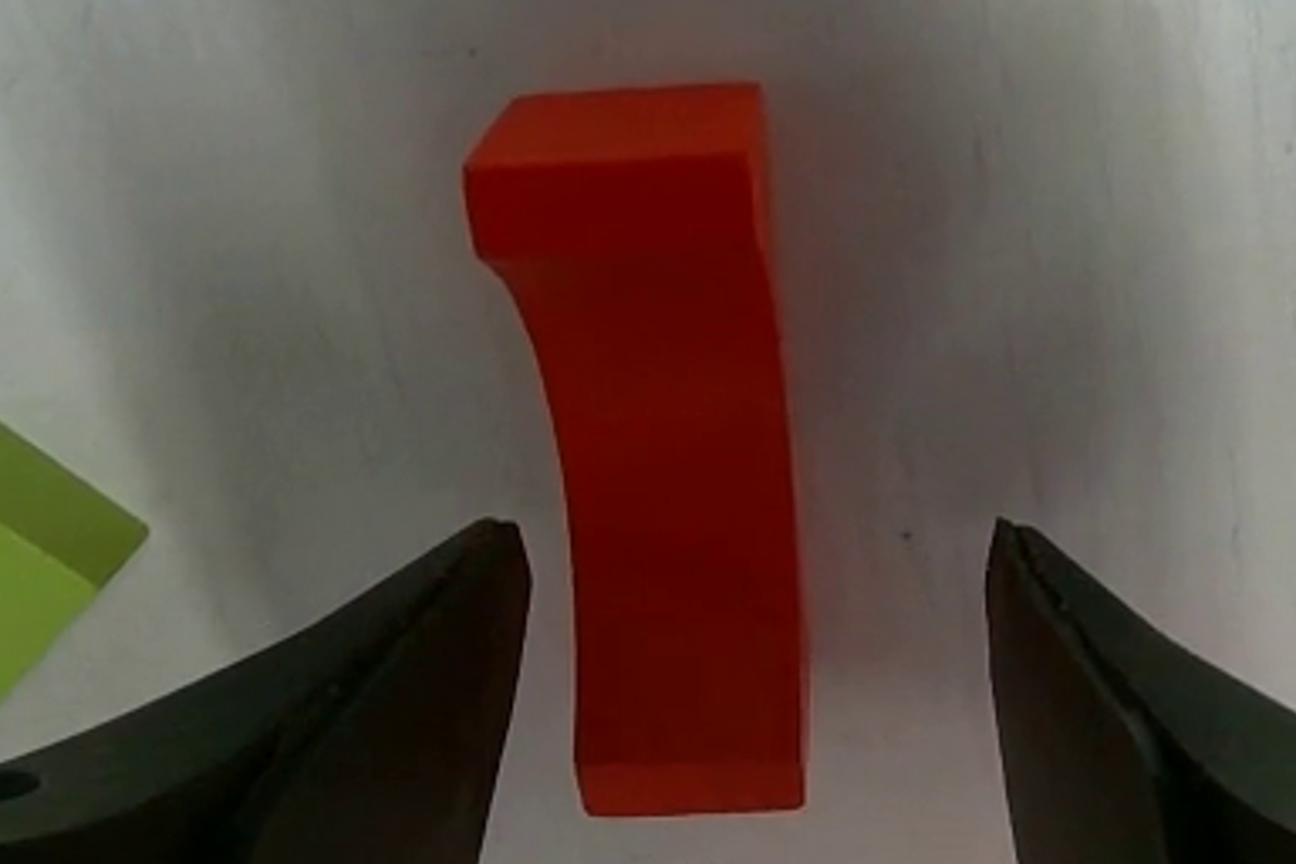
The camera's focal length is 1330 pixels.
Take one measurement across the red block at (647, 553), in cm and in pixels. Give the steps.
Physical size ≈ 7.6 cm
Edge pixels: (609, 94), (669, 810)
Apparent size = √((669 − 609)² + (810 − 94)²) = 719 px
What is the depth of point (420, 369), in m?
0.147
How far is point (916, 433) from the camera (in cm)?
15.1
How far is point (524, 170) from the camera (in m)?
0.113
